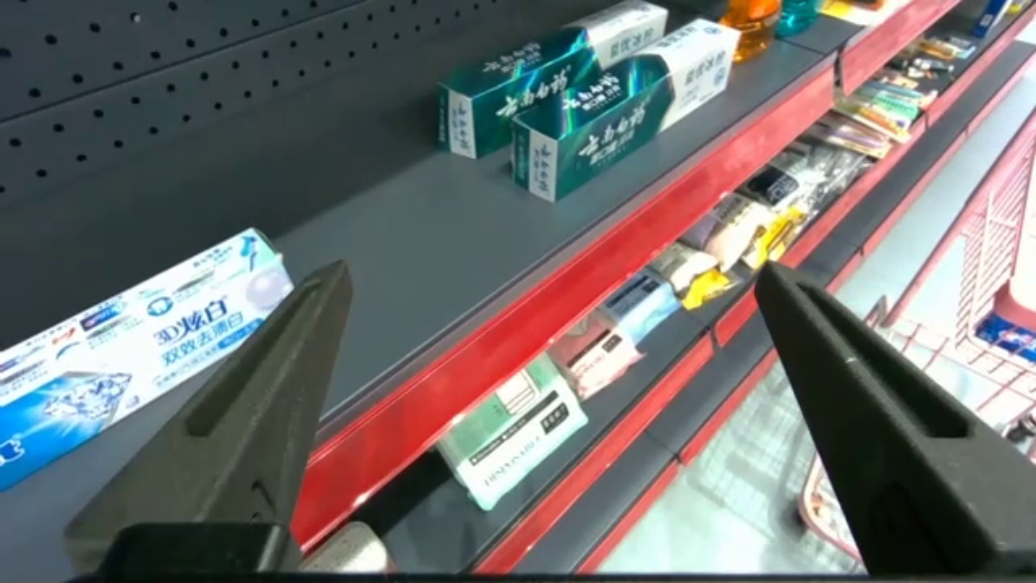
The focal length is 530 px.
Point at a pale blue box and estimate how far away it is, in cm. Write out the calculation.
Location: (138, 344)
Edges: (100, 303), (156, 398)
Size in pixels = √((156 - 100)² + (398 - 303)²) = 110 px
True size ≈ 5.3 cm
Depth = focal length × true size / size in pixels = 530 × 5.3 / 110 = 25.5 cm
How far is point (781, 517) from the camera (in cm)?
112.0
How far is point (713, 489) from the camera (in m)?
1.149
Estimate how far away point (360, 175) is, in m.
0.390
